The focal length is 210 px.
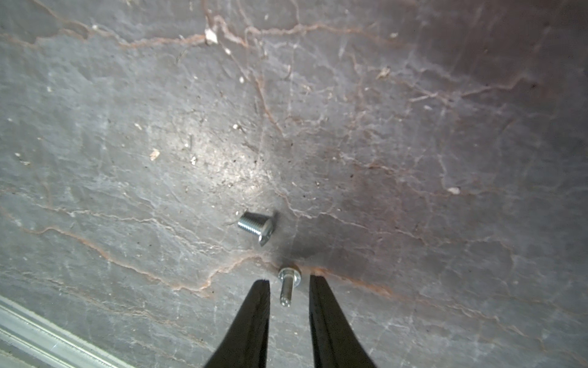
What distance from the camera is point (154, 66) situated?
0.274 ft

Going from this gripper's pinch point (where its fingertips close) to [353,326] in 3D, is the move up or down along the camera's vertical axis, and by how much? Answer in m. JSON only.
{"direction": "down", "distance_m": 0.026}

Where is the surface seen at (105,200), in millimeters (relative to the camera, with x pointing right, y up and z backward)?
(-96, -11, -107)

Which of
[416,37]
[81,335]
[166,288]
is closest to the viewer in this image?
[416,37]

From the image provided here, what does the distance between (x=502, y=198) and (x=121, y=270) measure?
19.6 centimetres

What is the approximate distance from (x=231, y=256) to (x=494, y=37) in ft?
0.443

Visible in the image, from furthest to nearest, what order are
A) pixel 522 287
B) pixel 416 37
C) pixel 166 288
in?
1. pixel 166 288
2. pixel 522 287
3. pixel 416 37

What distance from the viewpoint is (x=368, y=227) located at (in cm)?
9.5

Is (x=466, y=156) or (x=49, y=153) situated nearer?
(x=466, y=156)

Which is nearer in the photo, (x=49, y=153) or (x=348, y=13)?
(x=348, y=13)

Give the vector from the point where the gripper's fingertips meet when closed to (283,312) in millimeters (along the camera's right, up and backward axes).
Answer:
(-4, -21, -22)

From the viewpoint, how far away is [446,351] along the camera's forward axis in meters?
0.113

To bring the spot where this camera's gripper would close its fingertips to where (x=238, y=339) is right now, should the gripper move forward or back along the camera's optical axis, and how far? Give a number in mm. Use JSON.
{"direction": "back", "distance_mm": 30}

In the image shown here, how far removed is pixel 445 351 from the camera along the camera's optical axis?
11.3cm

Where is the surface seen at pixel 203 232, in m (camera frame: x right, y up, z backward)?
(-0.045, -0.026, -0.106)

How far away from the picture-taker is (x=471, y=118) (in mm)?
76

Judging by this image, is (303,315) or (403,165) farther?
(303,315)

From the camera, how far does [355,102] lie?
79 mm

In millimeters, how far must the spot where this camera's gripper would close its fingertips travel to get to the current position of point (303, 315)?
31

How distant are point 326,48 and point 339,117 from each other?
2.3cm

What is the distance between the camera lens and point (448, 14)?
0.067 metres

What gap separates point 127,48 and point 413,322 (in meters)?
0.179

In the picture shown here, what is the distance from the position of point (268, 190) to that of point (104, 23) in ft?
0.292

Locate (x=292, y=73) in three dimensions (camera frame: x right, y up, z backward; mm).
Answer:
(1, 37, -78)

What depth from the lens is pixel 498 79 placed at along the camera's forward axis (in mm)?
71

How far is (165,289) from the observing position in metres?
0.123

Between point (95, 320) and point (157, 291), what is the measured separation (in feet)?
0.203
